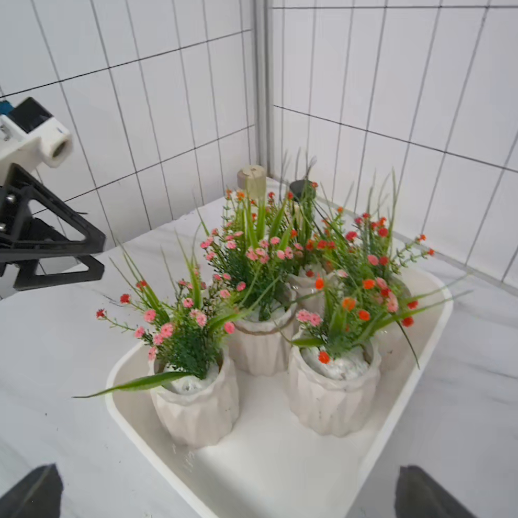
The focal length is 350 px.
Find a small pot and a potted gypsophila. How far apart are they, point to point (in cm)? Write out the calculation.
Small pot: pixel (329, 403), depth ~ 32.9 cm
Potted gypsophila: pixel (190, 381), depth ~ 33.3 cm
Gap in the image plane ~ 13.3 cm
Depth gap = 33.3 - 32.9 = 0.4 cm
Straight-line distance = sqrt(gap in the image plane**2 + depth gap**2) = sqrt(13.3**2 + 0.4**2) = 13.3 cm
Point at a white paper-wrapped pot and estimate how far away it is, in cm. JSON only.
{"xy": [259, 346], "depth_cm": 39.3}
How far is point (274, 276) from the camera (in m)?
0.362
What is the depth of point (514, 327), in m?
0.439
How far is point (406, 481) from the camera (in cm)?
9.2
